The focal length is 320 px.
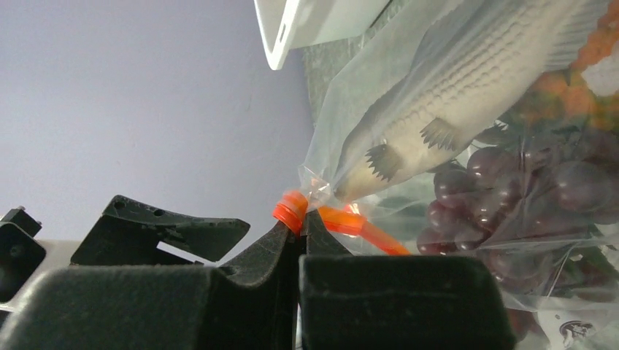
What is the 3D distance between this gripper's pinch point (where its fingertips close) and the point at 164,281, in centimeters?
11.6

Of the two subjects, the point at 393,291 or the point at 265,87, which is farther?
the point at 265,87

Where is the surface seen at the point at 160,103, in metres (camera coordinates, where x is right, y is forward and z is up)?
(-0.350, 0.712, 0.157)

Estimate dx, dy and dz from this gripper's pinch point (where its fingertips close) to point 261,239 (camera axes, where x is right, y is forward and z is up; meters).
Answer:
(-0.012, -0.045, -0.003)

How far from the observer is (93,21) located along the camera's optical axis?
0.67 metres

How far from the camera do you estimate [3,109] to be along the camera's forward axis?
0.63m

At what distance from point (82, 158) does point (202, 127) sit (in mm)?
256

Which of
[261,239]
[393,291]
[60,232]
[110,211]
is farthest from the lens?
[60,232]

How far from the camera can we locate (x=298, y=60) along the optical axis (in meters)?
0.80

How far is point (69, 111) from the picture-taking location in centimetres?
66.3

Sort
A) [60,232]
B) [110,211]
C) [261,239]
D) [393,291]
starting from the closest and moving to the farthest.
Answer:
[393,291] → [261,239] → [110,211] → [60,232]

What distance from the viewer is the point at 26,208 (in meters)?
0.65

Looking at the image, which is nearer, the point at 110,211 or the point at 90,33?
the point at 110,211

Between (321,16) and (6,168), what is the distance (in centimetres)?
71.4

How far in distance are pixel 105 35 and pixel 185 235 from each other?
647 millimetres

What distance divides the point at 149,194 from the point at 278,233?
0.70 meters

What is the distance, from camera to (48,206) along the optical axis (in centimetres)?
65.9

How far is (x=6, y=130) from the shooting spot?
0.63 meters

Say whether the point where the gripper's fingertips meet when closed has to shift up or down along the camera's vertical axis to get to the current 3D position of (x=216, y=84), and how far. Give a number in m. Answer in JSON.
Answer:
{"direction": "up", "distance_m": 0.227}

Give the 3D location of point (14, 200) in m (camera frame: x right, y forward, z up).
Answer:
(-0.616, 0.642, -0.055)

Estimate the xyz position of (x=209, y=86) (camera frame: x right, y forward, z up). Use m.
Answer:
(-0.247, 0.741, 0.204)

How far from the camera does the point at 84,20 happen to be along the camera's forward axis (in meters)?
0.66

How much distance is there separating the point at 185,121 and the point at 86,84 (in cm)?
21.1

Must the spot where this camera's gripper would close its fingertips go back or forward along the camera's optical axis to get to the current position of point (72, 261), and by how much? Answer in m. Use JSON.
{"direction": "forward", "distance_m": 0.081}

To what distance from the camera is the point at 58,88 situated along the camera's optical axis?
0.66 metres

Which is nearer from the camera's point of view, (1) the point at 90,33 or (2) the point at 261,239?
(2) the point at 261,239

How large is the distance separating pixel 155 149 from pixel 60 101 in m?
0.21
